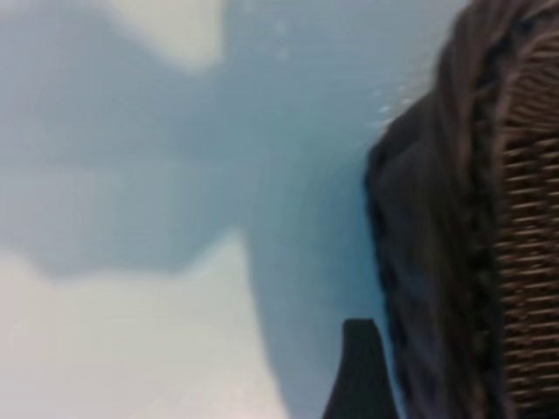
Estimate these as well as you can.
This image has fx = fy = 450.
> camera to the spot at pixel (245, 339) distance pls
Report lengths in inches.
Looks like 8.3in.
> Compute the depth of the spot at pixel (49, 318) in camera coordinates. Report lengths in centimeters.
Roughly 18.2cm from the viewpoint.
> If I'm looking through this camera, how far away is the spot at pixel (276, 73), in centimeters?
Depth: 21.7cm.
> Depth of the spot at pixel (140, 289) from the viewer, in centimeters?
About 19.5cm from the camera.
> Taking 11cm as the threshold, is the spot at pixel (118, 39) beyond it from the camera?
yep
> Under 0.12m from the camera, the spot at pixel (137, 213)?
nope
